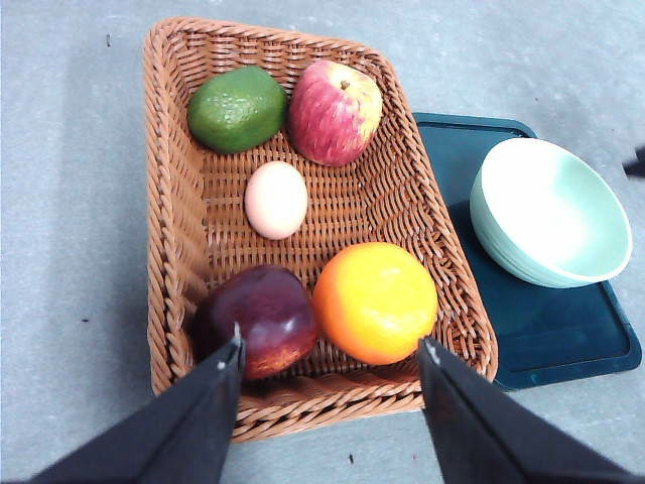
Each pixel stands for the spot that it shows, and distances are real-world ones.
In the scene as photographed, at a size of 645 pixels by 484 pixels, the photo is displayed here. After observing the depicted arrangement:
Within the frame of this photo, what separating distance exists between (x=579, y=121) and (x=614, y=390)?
0.332 metres

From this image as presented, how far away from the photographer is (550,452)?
75mm

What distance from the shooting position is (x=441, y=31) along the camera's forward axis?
1.869 ft

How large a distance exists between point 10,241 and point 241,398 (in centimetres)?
18.5

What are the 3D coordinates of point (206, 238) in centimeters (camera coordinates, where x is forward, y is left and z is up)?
(31.6, 8.9, 0.2)

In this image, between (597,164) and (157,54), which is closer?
(157,54)

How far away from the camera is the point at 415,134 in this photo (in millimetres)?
361

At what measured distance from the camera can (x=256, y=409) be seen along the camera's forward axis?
221 mm

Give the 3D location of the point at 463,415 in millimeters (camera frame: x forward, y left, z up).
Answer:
(91, -25, -34)

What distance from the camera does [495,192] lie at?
421mm

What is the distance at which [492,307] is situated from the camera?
0.376m

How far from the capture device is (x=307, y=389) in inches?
10.06

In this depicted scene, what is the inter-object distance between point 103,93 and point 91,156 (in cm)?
6.5

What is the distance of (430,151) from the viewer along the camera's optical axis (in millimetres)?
446

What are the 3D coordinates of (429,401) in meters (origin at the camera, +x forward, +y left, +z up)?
(0.112, -0.023, -0.039)

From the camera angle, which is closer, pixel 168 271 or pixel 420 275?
pixel 168 271

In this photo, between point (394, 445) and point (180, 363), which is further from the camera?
point (394, 445)

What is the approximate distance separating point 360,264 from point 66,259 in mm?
189

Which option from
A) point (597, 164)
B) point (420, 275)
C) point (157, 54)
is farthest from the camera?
point (597, 164)

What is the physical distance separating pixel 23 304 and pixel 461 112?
16.95 inches

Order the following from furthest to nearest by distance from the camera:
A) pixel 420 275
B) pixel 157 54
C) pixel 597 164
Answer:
pixel 597 164 → pixel 157 54 → pixel 420 275

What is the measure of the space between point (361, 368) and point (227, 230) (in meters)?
0.134

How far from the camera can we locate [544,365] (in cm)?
36.2
